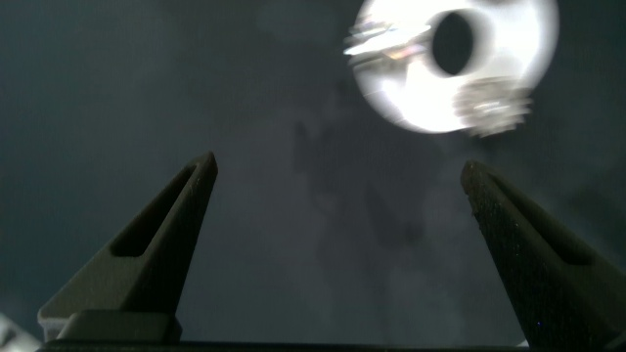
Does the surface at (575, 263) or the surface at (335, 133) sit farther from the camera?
The surface at (335, 133).

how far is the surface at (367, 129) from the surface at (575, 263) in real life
Approximately 8.5 inches.

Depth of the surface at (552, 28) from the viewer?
Approximately 9.6 inches.

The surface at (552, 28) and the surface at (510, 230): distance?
Approximately 9.4 inches.

